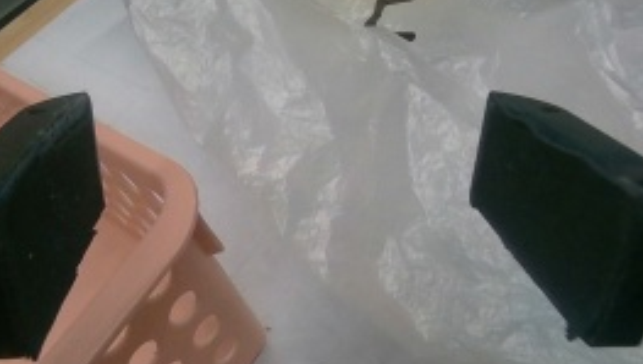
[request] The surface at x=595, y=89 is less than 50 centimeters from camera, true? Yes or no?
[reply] Yes.
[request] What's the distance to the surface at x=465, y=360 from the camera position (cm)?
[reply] 16 centimeters.
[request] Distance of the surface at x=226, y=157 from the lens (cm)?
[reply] 24 centimeters.
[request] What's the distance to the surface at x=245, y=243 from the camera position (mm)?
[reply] 208 millimeters.
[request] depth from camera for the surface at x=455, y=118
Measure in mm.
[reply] 220 millimeters.
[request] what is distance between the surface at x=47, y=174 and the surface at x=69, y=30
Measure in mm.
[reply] 328 millimeters.
